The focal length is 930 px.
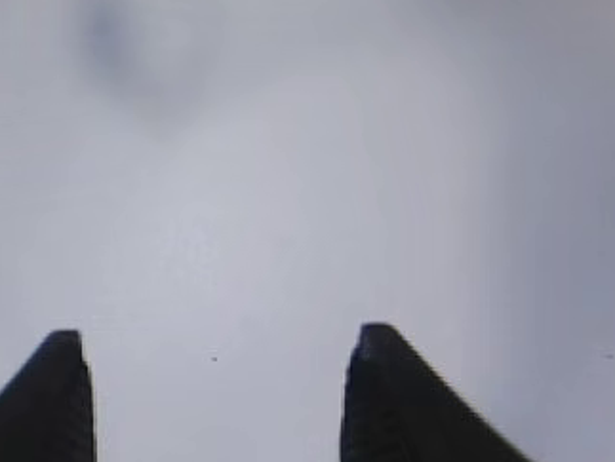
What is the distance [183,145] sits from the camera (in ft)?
0.92

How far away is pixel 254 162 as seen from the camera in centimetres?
28.3

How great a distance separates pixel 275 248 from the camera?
292 millimetres

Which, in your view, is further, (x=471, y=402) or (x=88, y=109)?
(x=471, y=402)

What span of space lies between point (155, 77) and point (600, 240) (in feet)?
0.47

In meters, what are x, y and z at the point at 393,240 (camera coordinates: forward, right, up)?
(0.292, 0.026, -0.003)

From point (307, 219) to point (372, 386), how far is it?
0.19m

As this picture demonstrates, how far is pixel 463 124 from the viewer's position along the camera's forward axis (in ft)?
0.92

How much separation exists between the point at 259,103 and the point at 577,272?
0.362 ft

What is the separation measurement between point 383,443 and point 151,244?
0.654 ft

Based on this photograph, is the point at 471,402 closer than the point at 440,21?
No

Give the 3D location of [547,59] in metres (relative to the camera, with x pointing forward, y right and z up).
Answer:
(0.276, 0.069, 0.050)

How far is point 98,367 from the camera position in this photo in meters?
0.30

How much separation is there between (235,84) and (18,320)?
0.342 ft

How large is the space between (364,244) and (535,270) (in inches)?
2.08

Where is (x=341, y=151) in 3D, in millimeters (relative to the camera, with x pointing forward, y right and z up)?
(283, 10, 24)

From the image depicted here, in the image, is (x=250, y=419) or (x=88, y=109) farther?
(x=250, y=419)

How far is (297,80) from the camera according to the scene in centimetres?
27.6

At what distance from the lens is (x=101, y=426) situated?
0.31 meters

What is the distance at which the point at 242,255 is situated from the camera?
29.3cm

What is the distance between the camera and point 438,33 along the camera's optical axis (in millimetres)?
273
